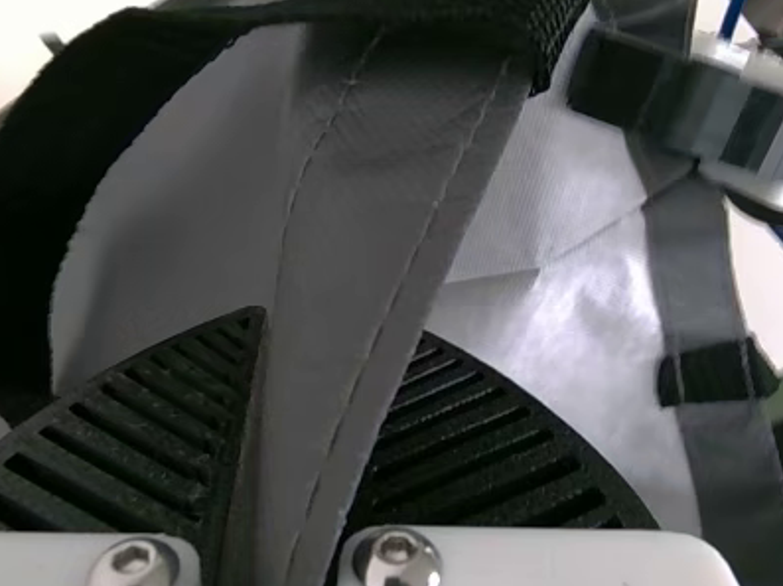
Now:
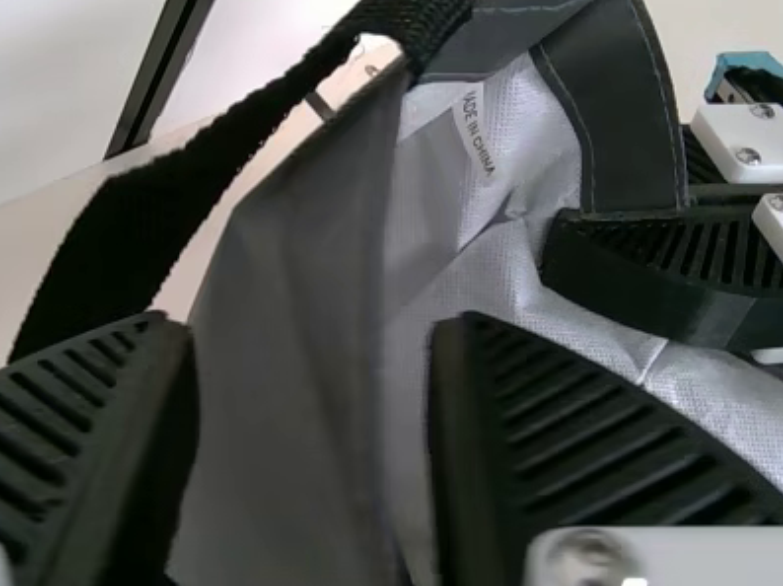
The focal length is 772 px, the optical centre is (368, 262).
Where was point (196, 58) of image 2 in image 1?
out of view
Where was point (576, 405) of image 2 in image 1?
on the gripper
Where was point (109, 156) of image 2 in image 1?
out of view
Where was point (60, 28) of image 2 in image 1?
out of view
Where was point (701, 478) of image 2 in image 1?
on the gripper
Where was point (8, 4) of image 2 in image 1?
out of view
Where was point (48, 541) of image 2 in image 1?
on the gripper
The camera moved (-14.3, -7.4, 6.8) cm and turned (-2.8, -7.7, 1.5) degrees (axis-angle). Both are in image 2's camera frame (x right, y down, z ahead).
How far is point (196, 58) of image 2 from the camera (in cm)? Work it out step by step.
Match in image 1: out of view, so can't triangulate
Estimated depth ≈ 49.5 cm
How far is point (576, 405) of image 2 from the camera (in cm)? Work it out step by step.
Match in image 1: it moves with the camera, so can't triangulate
Estimated depth ≈ 9.7 cm
